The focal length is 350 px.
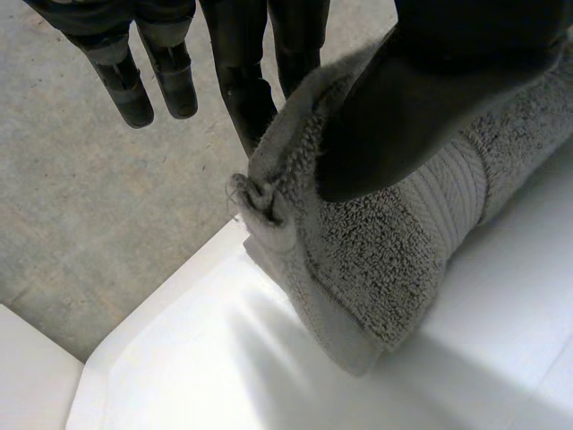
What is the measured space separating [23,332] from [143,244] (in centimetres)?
20.1

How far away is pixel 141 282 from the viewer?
589 mm

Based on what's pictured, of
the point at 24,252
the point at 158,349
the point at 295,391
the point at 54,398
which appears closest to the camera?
the point at 295,391

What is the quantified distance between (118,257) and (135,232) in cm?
4.9

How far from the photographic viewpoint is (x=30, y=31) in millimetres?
497

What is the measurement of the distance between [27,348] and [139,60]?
1.474 feet

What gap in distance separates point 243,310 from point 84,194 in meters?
0.381

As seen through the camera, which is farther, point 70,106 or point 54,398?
point 70,106

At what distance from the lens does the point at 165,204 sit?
0.591 m

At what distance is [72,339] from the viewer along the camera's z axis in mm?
557

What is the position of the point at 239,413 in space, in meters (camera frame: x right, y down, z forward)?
(-0.029, 0.118, 0.211)

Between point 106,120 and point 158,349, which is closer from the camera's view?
point 158,349

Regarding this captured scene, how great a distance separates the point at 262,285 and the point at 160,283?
1.112 feet

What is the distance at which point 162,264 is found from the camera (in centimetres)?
60.0

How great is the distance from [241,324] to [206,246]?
0.326m

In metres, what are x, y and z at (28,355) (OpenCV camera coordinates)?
(-0.344, 0.182, 0.462)

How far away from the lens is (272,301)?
11.48 inches

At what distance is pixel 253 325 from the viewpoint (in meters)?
0.279

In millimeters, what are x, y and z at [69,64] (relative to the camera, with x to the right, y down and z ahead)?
(-324, -229, 518)

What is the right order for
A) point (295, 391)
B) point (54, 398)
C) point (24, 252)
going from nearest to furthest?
point (295, 391)
point (54, 398)
point (24, 252)

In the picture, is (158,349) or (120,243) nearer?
(158,349)

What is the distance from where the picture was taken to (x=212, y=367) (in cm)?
26.9

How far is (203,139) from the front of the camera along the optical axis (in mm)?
605
